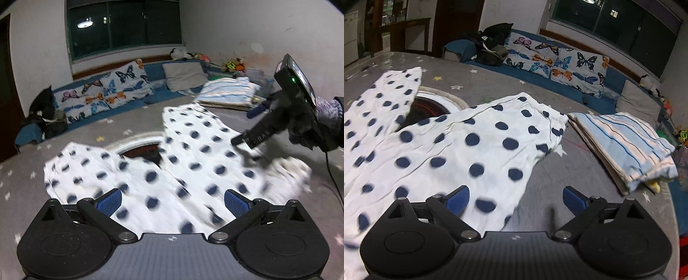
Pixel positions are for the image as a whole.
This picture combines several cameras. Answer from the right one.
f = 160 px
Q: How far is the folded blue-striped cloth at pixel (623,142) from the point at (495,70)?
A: about 127.0 cm
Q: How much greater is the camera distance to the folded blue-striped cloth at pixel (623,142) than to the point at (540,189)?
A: about 5.0 cm
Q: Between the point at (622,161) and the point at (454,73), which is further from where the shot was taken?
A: the point at (454,73)
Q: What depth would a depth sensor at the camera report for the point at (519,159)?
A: about 20.4 cm
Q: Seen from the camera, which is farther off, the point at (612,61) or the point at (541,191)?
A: the point at (612,61)
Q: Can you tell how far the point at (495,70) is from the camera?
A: about 125.6 cm
